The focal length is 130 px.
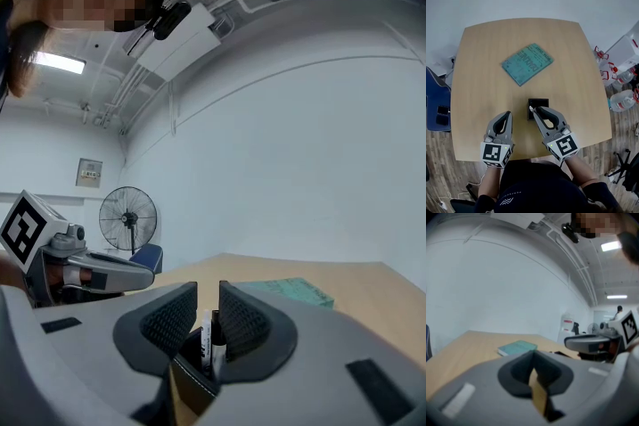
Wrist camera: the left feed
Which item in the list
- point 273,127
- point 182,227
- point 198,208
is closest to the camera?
point 273,127

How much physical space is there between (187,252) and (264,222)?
755mm

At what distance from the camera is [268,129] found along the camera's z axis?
0.778 m

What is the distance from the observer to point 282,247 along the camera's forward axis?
0.727 metres

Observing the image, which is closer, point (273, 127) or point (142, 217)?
point (273, 127)

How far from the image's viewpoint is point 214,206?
1.031 m

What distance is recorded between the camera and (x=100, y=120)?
1.798m

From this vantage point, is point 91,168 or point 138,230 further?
point 91,168

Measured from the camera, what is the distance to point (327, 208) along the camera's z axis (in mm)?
589

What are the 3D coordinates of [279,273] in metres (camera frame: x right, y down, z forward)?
(0.287, 0.261, 0.520)

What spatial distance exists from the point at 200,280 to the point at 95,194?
2617mm

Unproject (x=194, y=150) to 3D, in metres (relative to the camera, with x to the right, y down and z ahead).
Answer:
(-0.167, -0.587, 1.180)

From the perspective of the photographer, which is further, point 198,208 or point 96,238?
point 96,238

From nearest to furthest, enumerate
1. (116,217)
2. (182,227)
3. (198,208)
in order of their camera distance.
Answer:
(198,208) < (182,227) < (116,217)

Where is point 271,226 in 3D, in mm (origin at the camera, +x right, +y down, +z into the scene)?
(350, 82, 773)

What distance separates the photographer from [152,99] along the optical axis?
1.658 meters

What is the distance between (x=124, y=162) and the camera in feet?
7.748

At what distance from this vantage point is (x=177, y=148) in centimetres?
133.3

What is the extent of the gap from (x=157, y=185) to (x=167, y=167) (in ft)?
0.900

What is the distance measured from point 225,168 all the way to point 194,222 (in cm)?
52.2

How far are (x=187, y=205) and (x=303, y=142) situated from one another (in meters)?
1.001

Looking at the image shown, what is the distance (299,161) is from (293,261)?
0.566 m

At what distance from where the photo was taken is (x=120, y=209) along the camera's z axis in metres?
1.376
